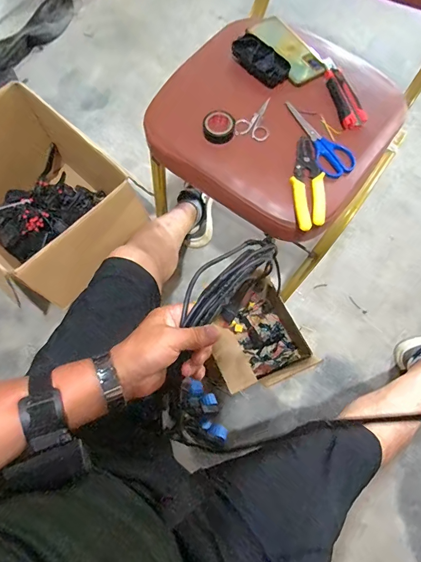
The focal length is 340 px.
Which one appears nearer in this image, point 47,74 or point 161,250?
point 161,250

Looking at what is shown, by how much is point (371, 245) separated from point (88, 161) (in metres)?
0.913

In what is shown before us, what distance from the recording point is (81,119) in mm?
1119

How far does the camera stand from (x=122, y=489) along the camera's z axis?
1.216 ft

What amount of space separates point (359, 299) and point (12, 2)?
1571 millimetres

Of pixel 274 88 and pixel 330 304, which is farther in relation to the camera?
pixel 330 304

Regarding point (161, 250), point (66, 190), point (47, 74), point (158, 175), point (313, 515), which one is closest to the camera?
point (313, 515)

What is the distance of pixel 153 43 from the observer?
3.923 feet

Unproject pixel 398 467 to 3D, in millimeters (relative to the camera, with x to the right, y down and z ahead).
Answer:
(448, 442, 805)

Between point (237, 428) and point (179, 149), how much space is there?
650mm

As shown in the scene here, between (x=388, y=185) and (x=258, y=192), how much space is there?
0.692 meters

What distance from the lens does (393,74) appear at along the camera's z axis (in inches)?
46.80

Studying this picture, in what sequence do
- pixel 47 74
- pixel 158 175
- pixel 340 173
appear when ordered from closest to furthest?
pixel 340 173
pixel 158 175
pixel 47 74

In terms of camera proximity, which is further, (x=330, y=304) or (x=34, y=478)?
(x=330, y=304)

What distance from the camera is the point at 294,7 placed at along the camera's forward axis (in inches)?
47.98

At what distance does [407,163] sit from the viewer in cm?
106.6

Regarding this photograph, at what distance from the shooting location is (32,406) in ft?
1.014

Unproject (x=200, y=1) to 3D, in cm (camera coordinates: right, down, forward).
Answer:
(-3.7, -100.5, 122.0)

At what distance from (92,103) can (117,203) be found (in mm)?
636

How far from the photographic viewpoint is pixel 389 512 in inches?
30.64

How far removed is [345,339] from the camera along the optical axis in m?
0.905

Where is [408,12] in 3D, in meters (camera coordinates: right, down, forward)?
(0.627, -0.847, 1.070)

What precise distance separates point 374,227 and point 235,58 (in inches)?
25.69
